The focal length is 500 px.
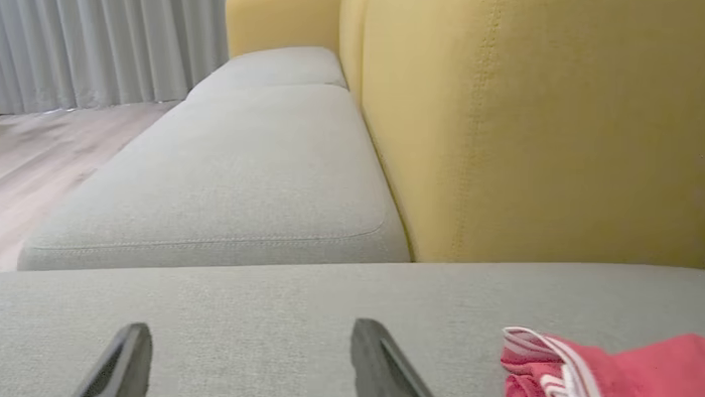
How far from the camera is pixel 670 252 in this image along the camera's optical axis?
0.625 meters

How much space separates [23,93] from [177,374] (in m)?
4.302

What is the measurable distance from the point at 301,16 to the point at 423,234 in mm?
2415

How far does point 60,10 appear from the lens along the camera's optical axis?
3549mm

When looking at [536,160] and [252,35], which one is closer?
[536,160]

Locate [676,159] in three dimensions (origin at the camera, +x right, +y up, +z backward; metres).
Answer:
(0.319, 0.034, -0.584)

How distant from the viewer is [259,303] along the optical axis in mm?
405

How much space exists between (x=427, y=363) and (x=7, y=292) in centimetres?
40.1

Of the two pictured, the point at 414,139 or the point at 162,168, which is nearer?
the point at 414,139

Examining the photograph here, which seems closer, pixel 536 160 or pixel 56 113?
pixel 536 160

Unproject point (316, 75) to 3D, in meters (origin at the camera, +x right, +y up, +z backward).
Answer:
(-0.139, 0.439, -1.919)

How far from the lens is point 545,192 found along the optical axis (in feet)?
1.932

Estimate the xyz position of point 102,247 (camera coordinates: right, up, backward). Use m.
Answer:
(-0.340, -0.060, -0.631)

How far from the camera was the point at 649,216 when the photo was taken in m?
0.603

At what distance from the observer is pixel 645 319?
410 millimetres

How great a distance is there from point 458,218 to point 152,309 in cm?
37.4

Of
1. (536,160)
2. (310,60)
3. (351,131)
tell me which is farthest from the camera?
(310,60)

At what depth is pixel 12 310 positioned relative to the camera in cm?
39.1

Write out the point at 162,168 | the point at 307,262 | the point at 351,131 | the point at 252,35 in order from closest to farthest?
the point at 307,262
the point at 162,168
the point at 351,131
the point at 252,35

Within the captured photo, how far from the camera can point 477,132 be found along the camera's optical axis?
58.0 centimetres

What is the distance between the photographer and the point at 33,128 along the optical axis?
317.1 cm

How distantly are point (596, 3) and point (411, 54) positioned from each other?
310 millimetres

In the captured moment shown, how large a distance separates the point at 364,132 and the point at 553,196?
612mm
